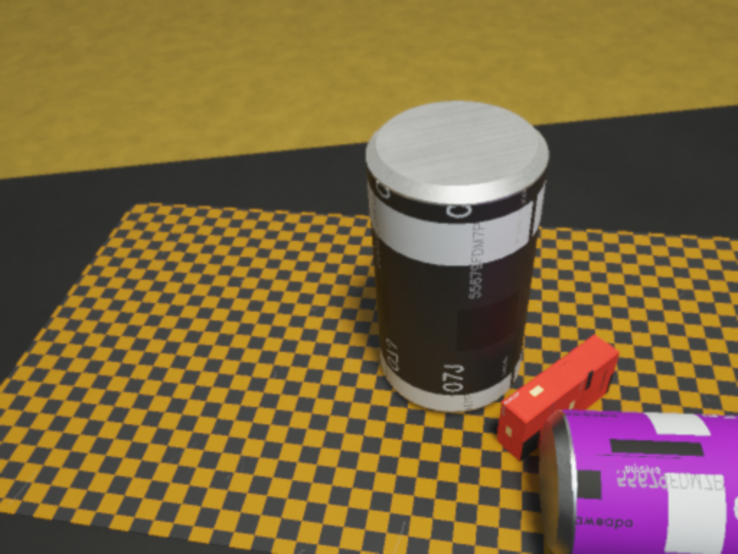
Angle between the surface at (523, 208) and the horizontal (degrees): 90°
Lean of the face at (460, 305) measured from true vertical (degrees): 0°
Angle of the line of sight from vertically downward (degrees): 48°
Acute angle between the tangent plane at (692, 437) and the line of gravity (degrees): 81°
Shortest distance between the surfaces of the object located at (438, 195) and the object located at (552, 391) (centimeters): 1.4 centimeters
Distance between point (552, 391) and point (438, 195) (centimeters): 10.2 centimeters
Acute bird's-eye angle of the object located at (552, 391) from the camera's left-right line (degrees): 37°
